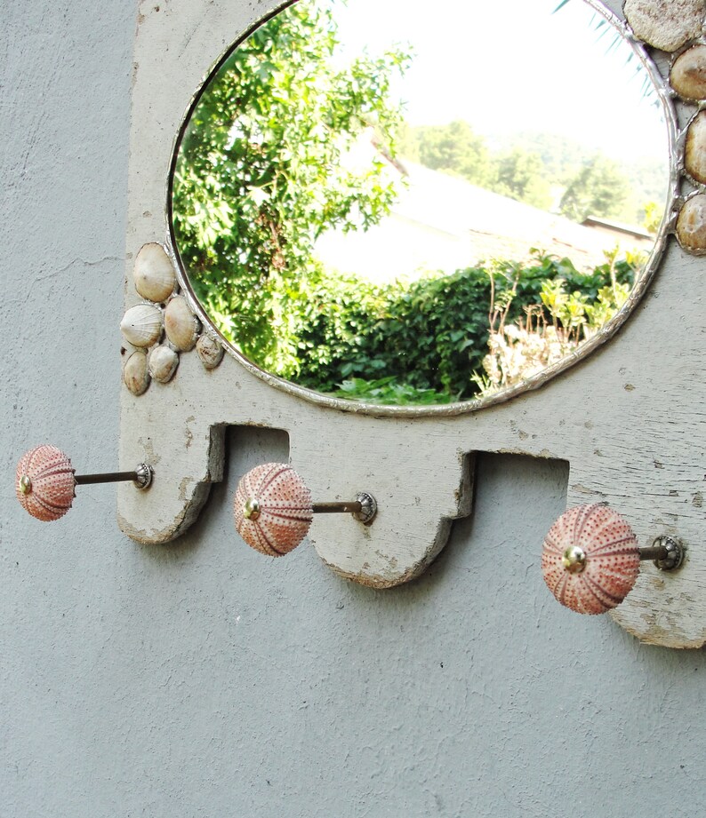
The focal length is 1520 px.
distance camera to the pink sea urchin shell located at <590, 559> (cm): 59
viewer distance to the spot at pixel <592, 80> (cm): 65
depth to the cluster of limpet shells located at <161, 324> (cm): 80
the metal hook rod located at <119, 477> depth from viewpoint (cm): 80
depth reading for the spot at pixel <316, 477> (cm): 74
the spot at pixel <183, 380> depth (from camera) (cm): 80
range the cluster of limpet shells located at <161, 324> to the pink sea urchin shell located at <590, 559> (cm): 31
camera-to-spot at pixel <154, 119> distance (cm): 81
